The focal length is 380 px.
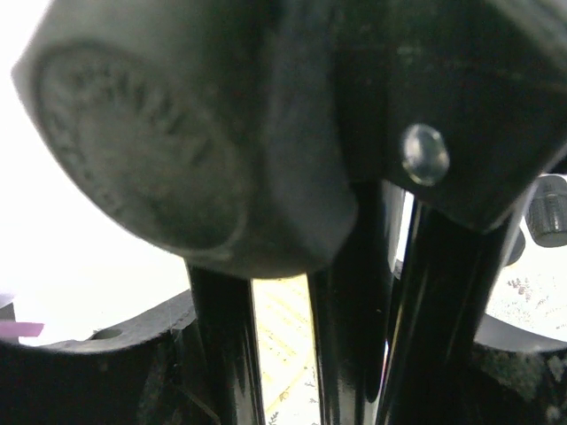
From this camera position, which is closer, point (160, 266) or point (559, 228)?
point (559, 228)

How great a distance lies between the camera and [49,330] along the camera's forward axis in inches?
21.28

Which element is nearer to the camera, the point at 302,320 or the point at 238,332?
the point at 238,332

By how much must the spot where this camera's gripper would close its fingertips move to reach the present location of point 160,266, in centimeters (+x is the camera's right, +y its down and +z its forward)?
(-19.9, 6.4, 45.5)

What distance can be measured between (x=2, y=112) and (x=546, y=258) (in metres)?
0.751

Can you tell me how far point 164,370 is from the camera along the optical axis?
0.070 metres

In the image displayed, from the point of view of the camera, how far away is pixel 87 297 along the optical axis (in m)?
0.577

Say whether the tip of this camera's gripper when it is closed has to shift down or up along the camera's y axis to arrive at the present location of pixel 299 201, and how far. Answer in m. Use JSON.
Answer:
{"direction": "up", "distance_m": 0.022}

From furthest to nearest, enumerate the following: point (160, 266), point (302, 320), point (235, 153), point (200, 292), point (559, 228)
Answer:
point (160, 266)
point (302, 320)
point (559, 228)
point (200, 292)
point (235, 153)

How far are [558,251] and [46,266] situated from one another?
2.581 feet

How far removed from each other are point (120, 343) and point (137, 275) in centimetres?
56.4

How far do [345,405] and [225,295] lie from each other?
0.046m

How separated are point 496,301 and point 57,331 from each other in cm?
58.5

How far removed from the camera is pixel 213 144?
0.157 feet

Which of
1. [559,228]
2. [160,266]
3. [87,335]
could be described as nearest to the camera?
[559,228]

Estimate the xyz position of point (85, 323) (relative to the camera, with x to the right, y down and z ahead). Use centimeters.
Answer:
(-26.9, 15.2, 54.2)

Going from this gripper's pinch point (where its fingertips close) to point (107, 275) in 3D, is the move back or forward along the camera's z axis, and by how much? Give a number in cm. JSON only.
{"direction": "forward", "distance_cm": 45.6}

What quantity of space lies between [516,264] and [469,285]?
1.781 ft

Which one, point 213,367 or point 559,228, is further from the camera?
point 559,228

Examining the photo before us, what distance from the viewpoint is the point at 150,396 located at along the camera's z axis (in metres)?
0.064

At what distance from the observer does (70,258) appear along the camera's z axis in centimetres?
65.1

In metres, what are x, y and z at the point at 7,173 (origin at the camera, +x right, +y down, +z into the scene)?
(-0.376, -0.054, 0.553)

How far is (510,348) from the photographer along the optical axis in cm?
5.5

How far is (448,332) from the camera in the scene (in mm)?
64

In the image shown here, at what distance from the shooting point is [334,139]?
5.4 centimetres

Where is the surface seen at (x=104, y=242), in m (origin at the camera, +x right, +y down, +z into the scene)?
(-0.299, 0.050, 0.669)

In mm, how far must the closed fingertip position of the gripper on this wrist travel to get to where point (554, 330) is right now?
435
